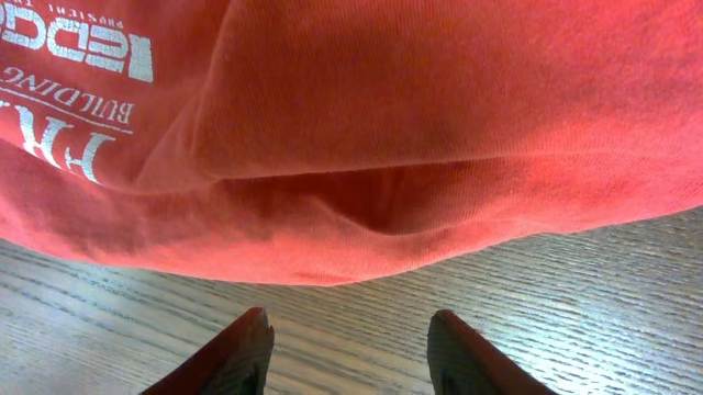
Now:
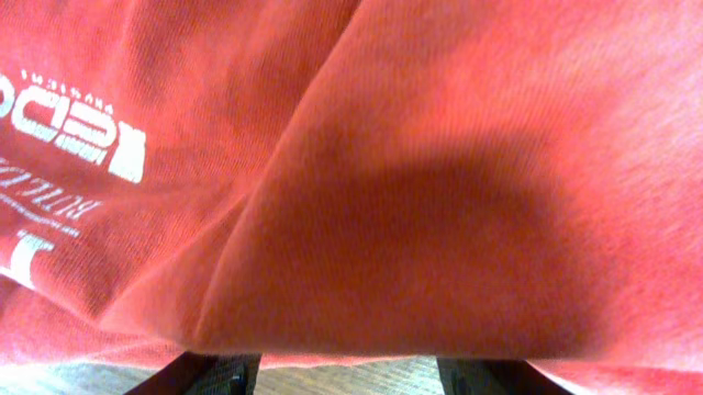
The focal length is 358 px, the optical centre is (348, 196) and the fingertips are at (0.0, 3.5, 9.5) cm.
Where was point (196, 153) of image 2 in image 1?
[188, 50]
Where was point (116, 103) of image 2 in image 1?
[124, 19]
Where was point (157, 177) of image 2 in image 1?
[164, 74]
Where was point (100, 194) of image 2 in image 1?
[129, 97]
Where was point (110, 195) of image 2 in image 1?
[136, 97]
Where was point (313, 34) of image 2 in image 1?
out of view
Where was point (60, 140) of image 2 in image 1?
[89, 59]
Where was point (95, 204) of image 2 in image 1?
[129, 106]
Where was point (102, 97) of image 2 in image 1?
[113, 16]
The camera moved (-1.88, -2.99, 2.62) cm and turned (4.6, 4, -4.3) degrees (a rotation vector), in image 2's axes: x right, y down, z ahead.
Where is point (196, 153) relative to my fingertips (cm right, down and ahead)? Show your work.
Match in image 1: (188, 50)
Lens distortion: small
Without the rotation = (188, 50) rotated by (-4.6, -4, 4.3) degrees = (173, 66)
Shift in y = 66 - 153 = -87 px
Pixels from centre = 66 - 196 = -130 px
Depth = (focal length * move down - pixels from centre * move ahead) / shift = (358 * (-2.99) - (-130) * 2.62) / (-87) = (-1070.42 - (-340.6)) / (-87) = -729.82 / (-87) = 8.4 cm
Right of the camera = (x - centre x) * depth / focal length = (196 - 348) * 8.4 / 358 = -3.6 cm
Down from the camera = (y - centre y) * depth / focal length = (153 - 196) * 8.4 / 358 = -1.0 cm
Offset = (right, down, depth) - fingertips = (-3.6, -1.0, 8.4) - (0.0, 3.5, 9.5) = (-3.6, -4.5, -1.1) cm
If I closed now, would that point be between the fingertips? no
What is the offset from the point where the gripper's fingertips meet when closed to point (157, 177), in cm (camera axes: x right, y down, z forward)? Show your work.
Match in image 1: (164, 74)
Lens distortion: small
Without the rotation = (164, 74) rotated by (-4.6, -4, 4.3) degrees = (145, 87)
Shift in y = 87 - 177 = -90 px
Pixels from centre = 87 - 196 = -109 px
Depth = (focal length * move down - pixels from centre * move ahead) / shift = (358 * (-2.99) - (-109) * 2.62) / (-90) = (-1070.42 - (-285.58)) / (-90) = -784.84 / (-90) = 8.7 cm
Right of the camera = (x - centre x) * depth / focal length = (157 - 348) * 8.7 / 358 = -4.6 cm
Down from the camera = (y - centre y) * depth / focal length = (177 - 196) * 8.7 / 358 = -0.5 cm
Offset = (right, down, depth) - fingertips = (-4.6, -0.5, 8.7) - (0.0, 3.5, 9.5) = (-4.6, -4.0, -0.8) cm
If I closed now, would that point be between the fingertips? no
